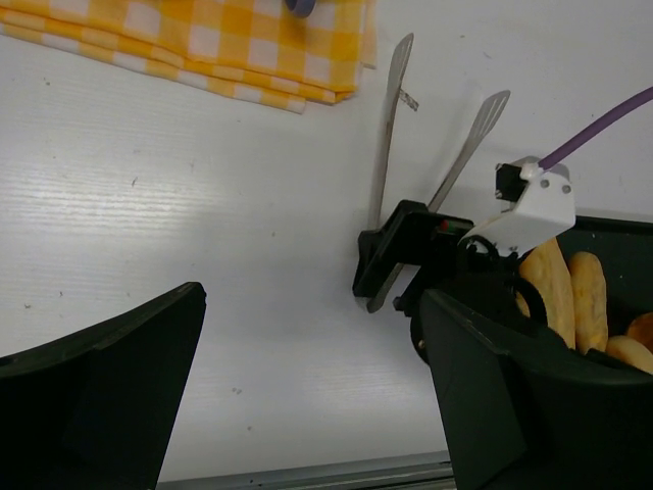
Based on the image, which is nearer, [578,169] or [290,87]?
[290,87]

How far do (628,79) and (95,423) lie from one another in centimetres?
66.3

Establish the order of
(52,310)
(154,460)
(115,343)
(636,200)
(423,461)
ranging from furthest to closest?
(636,200) > (423,461) > (52,310) > (154,460) > (115,343)

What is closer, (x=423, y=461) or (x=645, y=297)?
(x=423, y=461)

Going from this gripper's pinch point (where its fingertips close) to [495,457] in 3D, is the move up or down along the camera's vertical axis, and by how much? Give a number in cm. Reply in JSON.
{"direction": "down", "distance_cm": 2.9}

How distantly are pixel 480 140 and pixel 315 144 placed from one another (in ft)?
0.624

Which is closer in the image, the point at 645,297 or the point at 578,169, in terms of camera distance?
the point at 578,169

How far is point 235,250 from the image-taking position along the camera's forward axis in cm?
37.2

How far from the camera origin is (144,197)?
34.6 cm

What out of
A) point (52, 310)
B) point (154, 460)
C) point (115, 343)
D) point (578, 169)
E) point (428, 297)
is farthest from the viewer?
point (578, 169)

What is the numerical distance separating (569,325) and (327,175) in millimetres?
317

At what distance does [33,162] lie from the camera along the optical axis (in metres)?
0.320

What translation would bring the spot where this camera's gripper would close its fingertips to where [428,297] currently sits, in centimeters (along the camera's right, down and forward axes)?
(4.2, 0.1, -0.7)

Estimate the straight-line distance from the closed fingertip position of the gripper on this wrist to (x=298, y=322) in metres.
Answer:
0.253

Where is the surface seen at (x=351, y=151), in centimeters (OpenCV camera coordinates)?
(2.5, -9.7, 40.2)

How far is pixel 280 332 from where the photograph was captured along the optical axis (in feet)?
1.279

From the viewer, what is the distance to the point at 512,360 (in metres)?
0.080

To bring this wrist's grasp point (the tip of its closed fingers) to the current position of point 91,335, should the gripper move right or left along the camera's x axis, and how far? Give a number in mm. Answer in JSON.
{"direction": "left", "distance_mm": 48}

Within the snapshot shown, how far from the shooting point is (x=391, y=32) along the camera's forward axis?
408 mm

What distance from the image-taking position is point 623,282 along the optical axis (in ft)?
1.731

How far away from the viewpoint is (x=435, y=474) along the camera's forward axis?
457mm

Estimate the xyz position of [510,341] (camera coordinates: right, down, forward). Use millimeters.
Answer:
(43, 21, 92)

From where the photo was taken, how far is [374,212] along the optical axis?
1.355 ft

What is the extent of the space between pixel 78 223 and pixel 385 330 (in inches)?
11.99

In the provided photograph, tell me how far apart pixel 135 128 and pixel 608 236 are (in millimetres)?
565

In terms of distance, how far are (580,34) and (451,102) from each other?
207 millimetres

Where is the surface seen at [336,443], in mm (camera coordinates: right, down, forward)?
(10, 203, 416)
